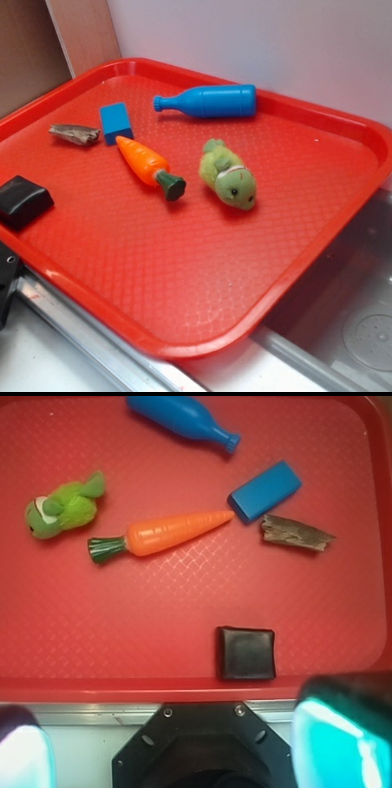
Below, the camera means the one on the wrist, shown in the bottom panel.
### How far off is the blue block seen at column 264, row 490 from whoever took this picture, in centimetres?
29.0

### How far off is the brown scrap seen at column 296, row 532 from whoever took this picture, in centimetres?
28.3

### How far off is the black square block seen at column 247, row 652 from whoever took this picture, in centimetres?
26.6

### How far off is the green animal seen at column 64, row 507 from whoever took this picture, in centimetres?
26.2

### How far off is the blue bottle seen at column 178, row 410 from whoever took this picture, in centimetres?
28.1

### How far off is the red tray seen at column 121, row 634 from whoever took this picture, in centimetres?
28.6

